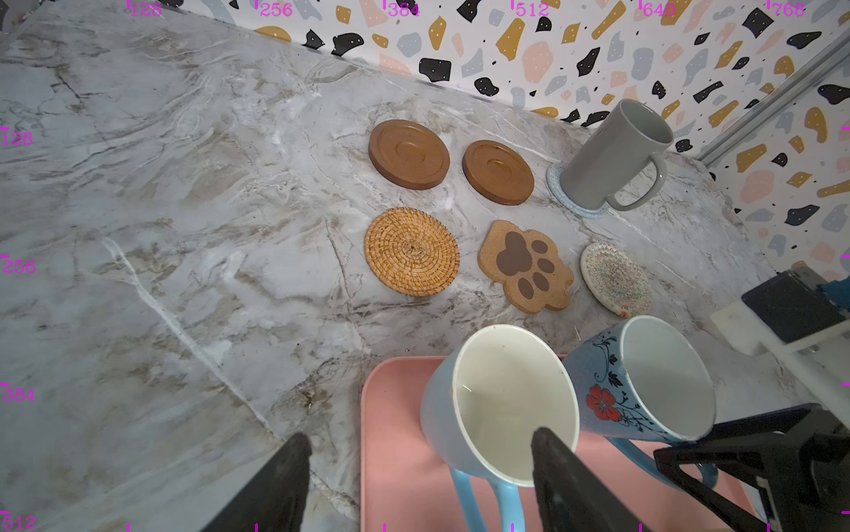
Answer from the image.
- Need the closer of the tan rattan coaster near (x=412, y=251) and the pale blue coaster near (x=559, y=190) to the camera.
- the tan rattan coaster
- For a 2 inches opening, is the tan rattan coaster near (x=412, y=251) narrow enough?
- no
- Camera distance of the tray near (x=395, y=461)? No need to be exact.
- 9 inches
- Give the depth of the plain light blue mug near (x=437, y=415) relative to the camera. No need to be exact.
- 7 inches
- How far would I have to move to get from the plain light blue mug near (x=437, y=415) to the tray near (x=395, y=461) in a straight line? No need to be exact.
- 3 inches
